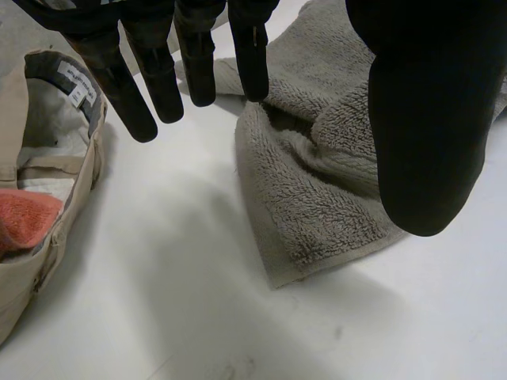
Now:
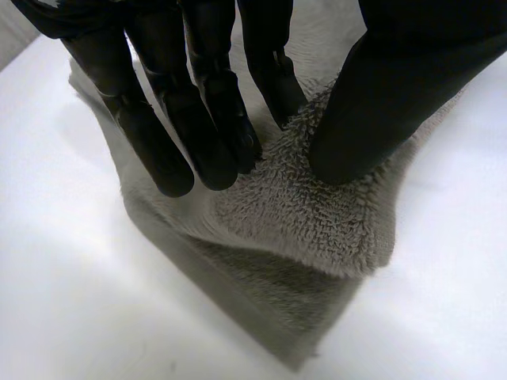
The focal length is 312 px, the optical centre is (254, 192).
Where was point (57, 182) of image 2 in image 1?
[195, 139]
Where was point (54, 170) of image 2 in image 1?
[193, 130]
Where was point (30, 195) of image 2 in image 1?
[166, 147]
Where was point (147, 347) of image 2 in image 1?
[292, 302]
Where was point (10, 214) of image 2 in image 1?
[144, 159]
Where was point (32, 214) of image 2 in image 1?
[166, 161]
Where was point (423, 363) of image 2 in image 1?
out of view
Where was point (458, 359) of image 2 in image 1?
out of view
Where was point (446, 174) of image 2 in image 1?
out of view
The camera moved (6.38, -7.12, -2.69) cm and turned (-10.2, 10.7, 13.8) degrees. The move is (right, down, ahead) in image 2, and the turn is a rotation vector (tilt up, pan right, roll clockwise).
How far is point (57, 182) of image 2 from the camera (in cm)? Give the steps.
Same point in image 1: (195, 139)
Lens distortion: small
Corrected for the turn = (195, 139) rotated by (10.2, -10.7, -13.8) degrees = (108, 100)
Shift in y = 100 - 182 = -82 px
Pixels from centre = 100 - 192 = -92 px
Depth = (focal length · move down - pixels from centre · move ahead) / shift = (312 · (-7.12) - (-92) · (-2.69)) / (-82) = (-2221.44 - 247.48) / (-82) = -2468.92 / (-82) = 30.1 cm
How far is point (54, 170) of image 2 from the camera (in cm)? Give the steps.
Same point in image 1: (193, 130)
Lens distortion: small
Corrected for the turn = (193, 130) rotated by (10.2, -10.7, -13.8) degrees = (103, 90)
Shift in y = 90 - 170 = -80 px
Pixels from centre = 90 - 192 = -102 px
Depth = (focal length · move down - pixels from centre · move ahead) / shift = (312 · (-7.12) - (-102) · (-2.69)) / (-80) = (-2221.44 - 274.38) / (-80) = -2495.82 / (-80) = 31.2 cm
